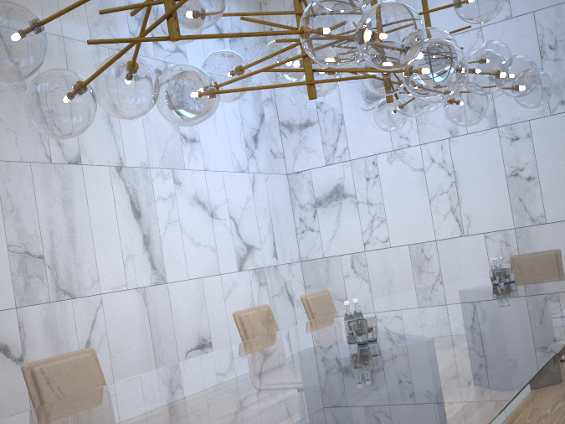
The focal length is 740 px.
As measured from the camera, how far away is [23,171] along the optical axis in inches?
255

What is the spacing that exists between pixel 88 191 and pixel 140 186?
0.77 m

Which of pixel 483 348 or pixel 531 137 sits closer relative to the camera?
pixel 483 348

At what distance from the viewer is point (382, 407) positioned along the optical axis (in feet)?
6.91

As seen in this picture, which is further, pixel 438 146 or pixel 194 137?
pixel 438 146

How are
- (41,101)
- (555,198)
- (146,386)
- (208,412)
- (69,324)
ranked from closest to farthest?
1. (208,412)
2. (41,101)
3. (146,386)
4. (69,324)
5. (555,198)

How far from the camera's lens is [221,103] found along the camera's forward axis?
9.42 m

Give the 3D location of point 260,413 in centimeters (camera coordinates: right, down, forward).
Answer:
(-7, 63, 229)

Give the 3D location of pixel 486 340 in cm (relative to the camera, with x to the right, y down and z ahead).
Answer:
(85, 54, 308)

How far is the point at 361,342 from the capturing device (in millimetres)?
3539

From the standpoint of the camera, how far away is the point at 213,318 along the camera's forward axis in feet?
27.9

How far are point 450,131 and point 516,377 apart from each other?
745 centimetres

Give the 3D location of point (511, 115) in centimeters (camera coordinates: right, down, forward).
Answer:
(276, -117, 903)

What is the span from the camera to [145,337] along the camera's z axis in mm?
7455

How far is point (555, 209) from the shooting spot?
879 cm

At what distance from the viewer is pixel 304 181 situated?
10.4 meters

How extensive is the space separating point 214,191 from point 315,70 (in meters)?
5.43

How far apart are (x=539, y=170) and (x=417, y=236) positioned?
67.9 inches

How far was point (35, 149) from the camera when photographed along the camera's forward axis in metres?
6.65

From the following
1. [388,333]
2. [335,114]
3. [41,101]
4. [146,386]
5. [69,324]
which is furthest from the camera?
[335,114]

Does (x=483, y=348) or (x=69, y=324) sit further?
(x=69, y=324)

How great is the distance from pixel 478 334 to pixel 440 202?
633cm

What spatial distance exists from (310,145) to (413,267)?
7.32 ft
